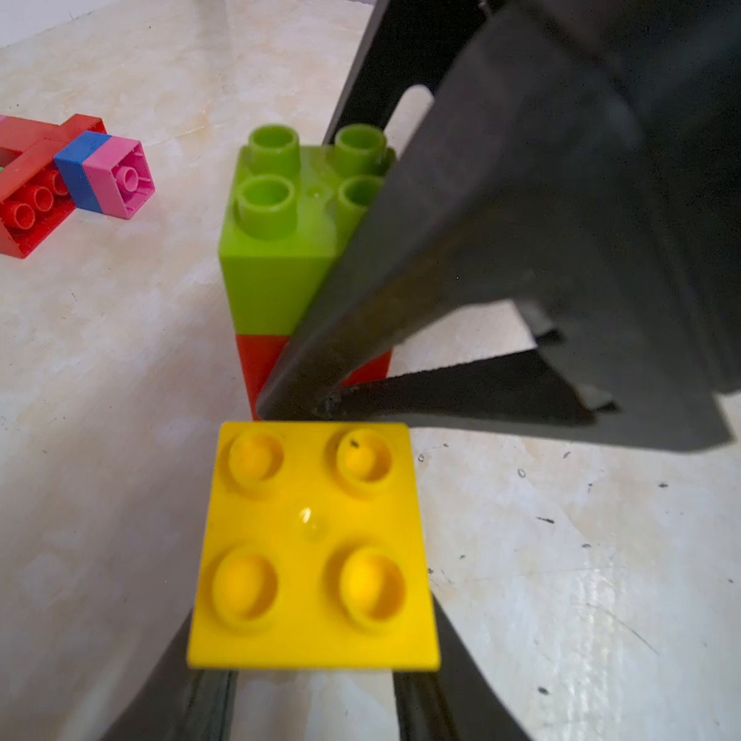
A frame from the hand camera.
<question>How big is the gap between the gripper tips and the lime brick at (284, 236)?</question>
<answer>about 7.4 cm</answer>
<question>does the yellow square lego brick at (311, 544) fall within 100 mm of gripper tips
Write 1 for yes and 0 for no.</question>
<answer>1</answer>
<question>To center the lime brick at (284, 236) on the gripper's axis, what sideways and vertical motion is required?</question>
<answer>left by 0.4 cm / up by 7.4 cm</answer>
